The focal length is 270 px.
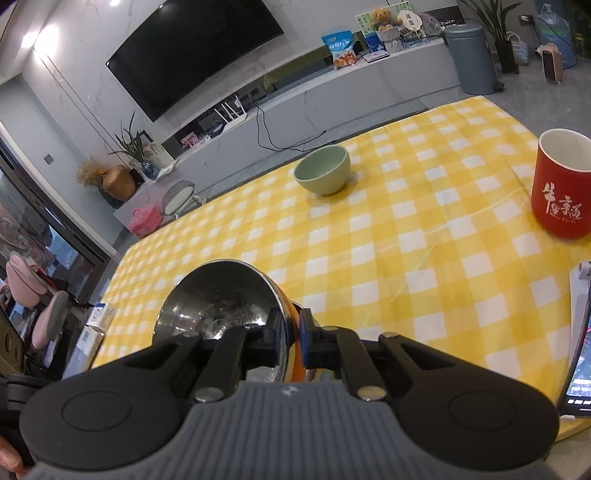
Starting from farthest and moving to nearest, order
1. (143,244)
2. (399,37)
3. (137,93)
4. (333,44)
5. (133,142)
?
(133,142)
(137,93)
(333,44)
(399,37)
(143,244)

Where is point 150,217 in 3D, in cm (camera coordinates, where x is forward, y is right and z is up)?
(202.5, -113.9, 25.1)

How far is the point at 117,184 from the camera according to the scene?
207.9 centimetres

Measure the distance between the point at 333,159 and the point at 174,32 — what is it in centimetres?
168.5

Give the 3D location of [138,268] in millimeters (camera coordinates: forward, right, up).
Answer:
(690, -426, -56)

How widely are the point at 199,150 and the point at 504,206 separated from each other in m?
1.87

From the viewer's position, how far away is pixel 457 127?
38.0 cm

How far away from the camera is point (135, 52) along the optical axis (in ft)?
4.34

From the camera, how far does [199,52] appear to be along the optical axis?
136.9 centimetres

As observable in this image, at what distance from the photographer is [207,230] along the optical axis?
0.59m

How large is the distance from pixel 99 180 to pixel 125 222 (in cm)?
49.0

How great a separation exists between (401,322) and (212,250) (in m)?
0.38

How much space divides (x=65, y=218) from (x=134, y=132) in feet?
3.62

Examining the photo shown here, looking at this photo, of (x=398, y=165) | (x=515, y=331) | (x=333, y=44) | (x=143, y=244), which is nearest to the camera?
(x=515, y=331)

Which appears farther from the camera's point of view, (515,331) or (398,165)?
(398,165)

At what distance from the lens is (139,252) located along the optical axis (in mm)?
771

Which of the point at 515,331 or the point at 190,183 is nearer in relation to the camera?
the point at 515,331

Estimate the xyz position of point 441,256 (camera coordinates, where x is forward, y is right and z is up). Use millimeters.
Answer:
(263, 160, -8)

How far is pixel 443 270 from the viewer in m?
0.25

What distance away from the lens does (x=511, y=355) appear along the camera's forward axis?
6.38 inches

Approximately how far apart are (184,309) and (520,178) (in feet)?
1.29

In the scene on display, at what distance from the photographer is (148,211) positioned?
6.710 feet

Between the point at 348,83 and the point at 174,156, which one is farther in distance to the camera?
the point at 174,156
